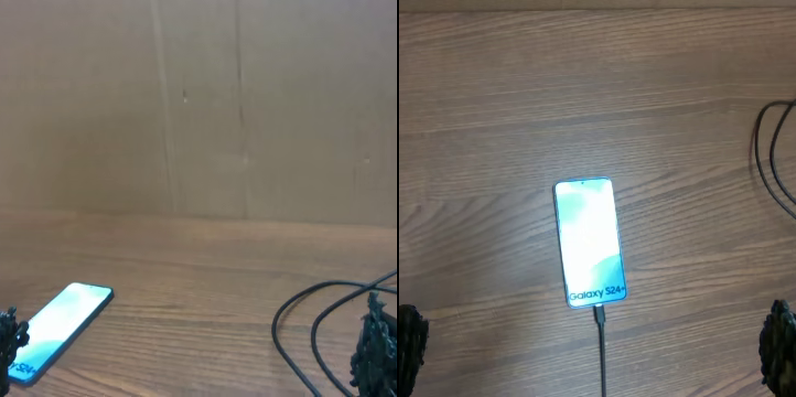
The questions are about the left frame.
Operator: Report the distance the phone seen at (66, 316) lies ahead of the fingertips along the gripper's heading. I need it in millimeters.
Robot: The remaining forward travel before the fingers are even with the phone seen at (66, 316) is 272mm.
Operator: Does the phone seen at (66, 316) appear on the right-hand side relative to the gripper? Yes or no?
Robot: no
